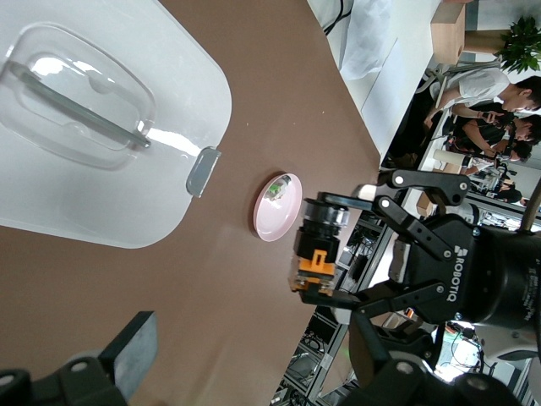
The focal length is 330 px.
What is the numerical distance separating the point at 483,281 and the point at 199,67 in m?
0.334

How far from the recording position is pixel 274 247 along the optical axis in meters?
0.911

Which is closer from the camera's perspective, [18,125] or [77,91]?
[18,125]

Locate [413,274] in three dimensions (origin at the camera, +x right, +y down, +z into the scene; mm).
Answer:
(107, 52, 249)

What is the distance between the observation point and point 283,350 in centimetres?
122.2

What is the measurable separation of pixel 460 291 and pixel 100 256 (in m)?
0.489

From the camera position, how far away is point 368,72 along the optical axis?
986 millimetres

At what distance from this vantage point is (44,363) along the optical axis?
49.8cm

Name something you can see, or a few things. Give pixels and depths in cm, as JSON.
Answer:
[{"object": "orange switch", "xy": [316, 266], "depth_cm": 23.5}, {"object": "brown table", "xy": [211, 321], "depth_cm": 80.2}, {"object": "box", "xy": [101, 118], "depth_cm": 28.3}, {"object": "pink plate", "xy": [279, 207], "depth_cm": 84.1}]

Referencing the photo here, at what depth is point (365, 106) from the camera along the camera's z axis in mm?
1067

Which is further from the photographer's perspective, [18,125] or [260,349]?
[260,349]

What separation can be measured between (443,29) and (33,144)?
1.471 m

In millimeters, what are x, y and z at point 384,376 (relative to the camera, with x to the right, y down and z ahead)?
(34, 52, 100)

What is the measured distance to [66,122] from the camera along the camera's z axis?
27.3cm

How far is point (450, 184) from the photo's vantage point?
243 millimetres

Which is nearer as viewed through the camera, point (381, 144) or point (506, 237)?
point (506, 237)

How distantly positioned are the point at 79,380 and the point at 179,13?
0.508 metres

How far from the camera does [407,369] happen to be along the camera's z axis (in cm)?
10.3
